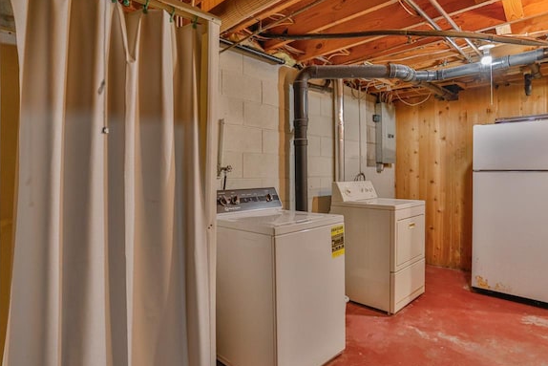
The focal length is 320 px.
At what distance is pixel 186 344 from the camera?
1432mm

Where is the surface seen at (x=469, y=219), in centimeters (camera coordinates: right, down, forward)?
(232, 43, 373)

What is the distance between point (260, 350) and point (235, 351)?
0.24m

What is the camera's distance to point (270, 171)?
2.86m

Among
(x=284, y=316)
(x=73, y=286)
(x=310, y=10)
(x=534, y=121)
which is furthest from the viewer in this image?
(x=534, y=121)

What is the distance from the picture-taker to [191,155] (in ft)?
4.71

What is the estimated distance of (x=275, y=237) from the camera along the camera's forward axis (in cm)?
169

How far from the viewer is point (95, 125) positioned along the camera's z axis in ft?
3.87

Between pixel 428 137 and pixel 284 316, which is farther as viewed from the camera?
pixel 428 137

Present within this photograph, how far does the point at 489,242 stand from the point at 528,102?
1556mm

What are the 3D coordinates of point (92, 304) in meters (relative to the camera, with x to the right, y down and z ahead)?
(-0.66, 0.44, 1.16)

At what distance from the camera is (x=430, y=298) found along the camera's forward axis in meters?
2.99

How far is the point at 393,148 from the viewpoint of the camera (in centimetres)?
424

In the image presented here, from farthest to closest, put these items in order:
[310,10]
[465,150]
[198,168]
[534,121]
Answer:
[465,150]
[534,121]
[310,10]
[198,168]

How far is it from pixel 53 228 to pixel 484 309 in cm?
322

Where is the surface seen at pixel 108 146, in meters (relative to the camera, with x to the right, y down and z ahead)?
(-0.64, -0.14, 1.26)

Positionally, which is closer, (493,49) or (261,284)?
(261,284)

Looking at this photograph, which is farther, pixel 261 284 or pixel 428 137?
pixel 428 137

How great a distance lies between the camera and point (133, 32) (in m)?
1.30

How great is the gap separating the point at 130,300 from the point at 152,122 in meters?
0.72

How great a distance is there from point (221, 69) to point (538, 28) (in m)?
2.33

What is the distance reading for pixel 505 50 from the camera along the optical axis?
2.58 m

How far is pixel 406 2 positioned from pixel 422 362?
228 centimetres
